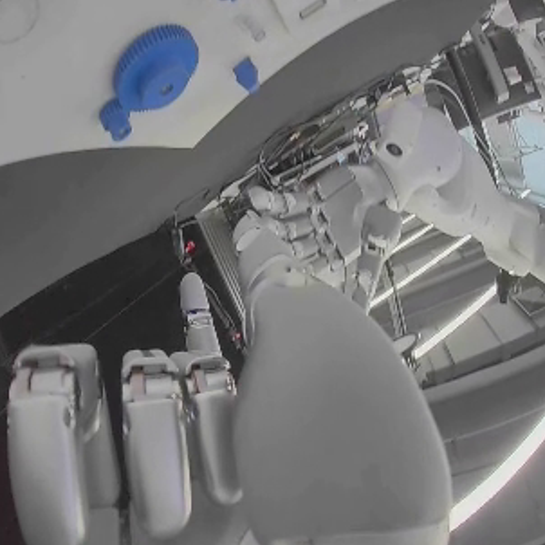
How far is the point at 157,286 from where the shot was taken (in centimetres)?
87.3

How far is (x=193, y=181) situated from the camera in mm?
467

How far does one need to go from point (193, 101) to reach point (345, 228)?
20.1 centimetres

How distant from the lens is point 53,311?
553 mm

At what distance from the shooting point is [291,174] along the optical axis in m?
0.707

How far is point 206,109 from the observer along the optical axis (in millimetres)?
248

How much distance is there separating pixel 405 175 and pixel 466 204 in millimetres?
112

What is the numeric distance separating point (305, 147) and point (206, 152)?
34.0 centimetres

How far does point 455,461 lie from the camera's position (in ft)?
6.506

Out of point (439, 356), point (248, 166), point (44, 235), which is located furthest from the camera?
point (439, 356)

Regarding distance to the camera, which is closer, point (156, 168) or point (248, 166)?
point (156, 168)

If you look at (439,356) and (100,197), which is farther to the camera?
(439,356)

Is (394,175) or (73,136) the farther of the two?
(394,175)

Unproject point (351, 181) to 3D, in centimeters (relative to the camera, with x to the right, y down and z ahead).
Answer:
(9.5, -9.0, 28.5)

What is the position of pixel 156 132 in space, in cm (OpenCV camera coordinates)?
(-11.7, -12.0, 22.3)

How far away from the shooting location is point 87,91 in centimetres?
11.5

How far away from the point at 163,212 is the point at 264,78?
354 millimetres

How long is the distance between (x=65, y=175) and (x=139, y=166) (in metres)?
0.105

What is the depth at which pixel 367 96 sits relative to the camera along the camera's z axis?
1.759ft

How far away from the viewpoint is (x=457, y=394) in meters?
2.464

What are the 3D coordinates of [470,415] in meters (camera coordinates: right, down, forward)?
(2.444, 1.263, 2.172)

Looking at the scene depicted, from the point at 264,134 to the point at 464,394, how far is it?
3.451m

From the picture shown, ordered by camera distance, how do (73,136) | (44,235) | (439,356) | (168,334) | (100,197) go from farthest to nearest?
(439,356)
(168,334)
(100,197)
(44,235)
(73,136)
